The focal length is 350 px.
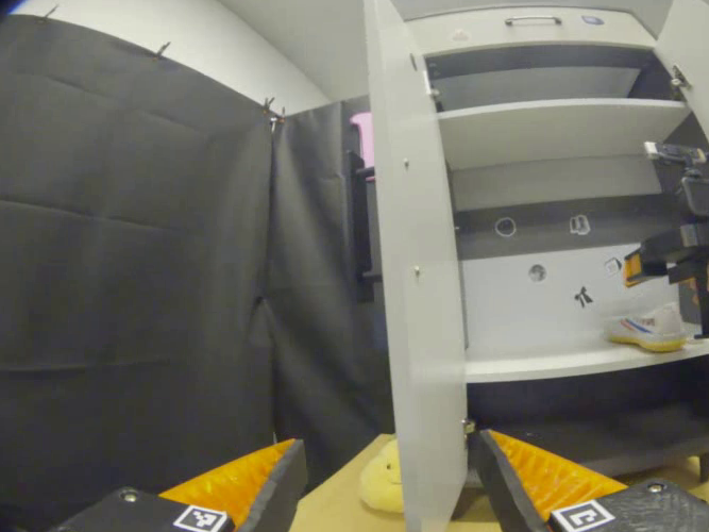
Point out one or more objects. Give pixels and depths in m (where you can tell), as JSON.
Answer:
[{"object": "shoe cabinet", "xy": [561, 128], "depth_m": 0.516}, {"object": "drawer", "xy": [529, 27]}]

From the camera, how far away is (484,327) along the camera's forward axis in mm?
700

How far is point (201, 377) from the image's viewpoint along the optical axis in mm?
914

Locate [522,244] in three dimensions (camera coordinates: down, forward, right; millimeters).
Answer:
(-56, 673, 363)

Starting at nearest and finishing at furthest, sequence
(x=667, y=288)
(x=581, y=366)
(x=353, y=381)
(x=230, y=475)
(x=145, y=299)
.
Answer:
1. (x=230, y=475)
2. (x=581, y=366)
3. (x=667, y=288)
4. (x=145, y=299)
5. (x=353, y=381)

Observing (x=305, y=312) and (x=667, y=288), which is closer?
(x=667, y=288)

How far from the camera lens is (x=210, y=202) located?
1.080m

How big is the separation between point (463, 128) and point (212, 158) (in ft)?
3.013

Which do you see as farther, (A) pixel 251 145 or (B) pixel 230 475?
(A) pixel 251 145

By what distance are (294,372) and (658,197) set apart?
49.06 inches

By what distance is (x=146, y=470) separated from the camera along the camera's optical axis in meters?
0.661

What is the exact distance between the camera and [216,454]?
0.858 m

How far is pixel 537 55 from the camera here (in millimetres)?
492

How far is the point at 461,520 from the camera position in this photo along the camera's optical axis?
1.289 feet

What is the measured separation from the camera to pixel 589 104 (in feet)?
1.371

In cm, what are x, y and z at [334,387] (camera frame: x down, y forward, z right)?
(46.6, 108.2, -7.6)

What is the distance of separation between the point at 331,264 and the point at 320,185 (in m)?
0.329

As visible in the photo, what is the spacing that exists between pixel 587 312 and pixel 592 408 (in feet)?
0.805
